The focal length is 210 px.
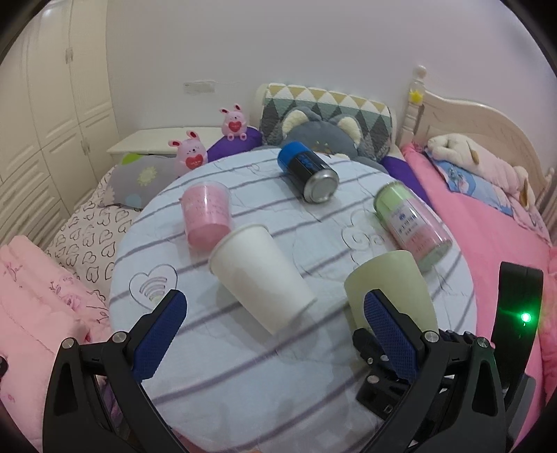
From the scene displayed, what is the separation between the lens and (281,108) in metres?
0.937

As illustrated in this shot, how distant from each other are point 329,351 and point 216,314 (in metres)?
0.118

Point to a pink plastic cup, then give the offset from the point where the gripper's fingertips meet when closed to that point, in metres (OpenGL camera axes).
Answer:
(207, 216), offset (-0.073, 0.049, -0.100)

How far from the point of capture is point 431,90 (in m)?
0.759

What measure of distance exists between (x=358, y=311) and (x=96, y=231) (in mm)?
1186

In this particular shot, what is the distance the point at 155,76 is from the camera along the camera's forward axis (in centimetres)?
106.3

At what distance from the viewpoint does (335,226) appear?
30.2cm

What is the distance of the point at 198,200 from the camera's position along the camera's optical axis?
242 mm

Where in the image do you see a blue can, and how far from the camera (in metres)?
(308, 171), 0.310 metres

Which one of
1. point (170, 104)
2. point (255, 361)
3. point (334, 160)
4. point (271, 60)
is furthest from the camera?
point (170, 104)

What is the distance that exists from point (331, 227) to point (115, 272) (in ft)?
1.004

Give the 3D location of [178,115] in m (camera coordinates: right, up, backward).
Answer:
(-0.689, 0.821, -1.277)

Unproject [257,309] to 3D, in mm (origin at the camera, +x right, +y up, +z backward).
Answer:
(-14, -67, -169)

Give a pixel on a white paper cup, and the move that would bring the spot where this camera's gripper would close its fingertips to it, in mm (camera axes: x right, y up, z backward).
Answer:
[259,275], offset (-11, -2, -41)

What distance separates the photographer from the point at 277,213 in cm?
31.6

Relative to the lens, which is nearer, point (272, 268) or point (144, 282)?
point (272, 268)

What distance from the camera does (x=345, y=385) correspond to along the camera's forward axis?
15.0 cm

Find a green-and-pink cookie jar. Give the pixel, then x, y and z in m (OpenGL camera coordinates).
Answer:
(411, 219), at (0.182, 0.013, -0.242)

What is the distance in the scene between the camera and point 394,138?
2.938ft

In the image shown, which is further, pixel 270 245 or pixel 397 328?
pixel 270 245

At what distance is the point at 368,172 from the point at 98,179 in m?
2.023
